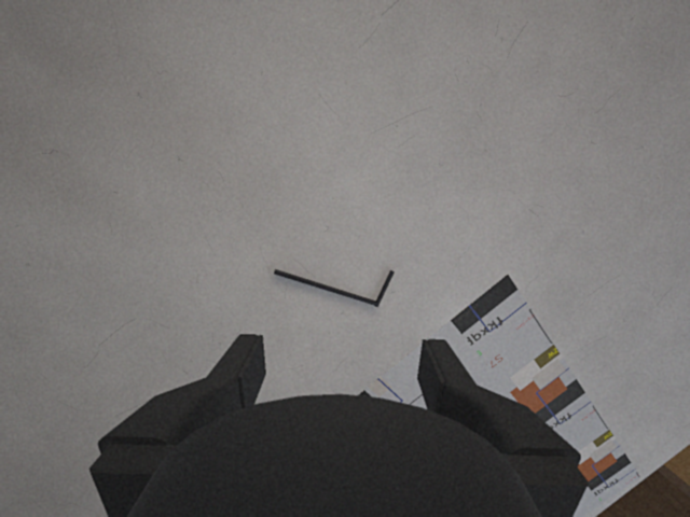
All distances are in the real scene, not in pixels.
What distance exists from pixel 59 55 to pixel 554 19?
216mm

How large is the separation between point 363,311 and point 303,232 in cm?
6.0

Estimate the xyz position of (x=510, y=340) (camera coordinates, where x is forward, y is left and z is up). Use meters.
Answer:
(0.188, -0.114, -0.057)

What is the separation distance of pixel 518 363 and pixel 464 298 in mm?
74

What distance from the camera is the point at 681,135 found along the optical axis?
16.1cm

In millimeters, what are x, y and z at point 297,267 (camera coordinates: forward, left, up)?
(148, 26, -5)

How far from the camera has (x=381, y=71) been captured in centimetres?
12.6

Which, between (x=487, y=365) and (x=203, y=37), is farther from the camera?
(x=487, y=365)

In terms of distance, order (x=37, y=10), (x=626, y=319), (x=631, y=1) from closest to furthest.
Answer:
(x=37, y=10)
(x=631, y=1)
(x=626, y=319)

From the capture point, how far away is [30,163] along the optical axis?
0.378ft

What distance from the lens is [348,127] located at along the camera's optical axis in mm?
131

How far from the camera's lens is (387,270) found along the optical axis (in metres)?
0.157

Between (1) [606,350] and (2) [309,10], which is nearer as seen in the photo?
(2) [309,10]

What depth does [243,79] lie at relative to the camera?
0.118 metres

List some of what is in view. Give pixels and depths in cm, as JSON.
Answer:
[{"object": "hex key", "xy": [339, 291], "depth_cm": 15.3}]

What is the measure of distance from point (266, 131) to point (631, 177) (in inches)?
8.33

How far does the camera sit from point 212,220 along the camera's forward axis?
0.134m

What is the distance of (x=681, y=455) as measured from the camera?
133.2 cm
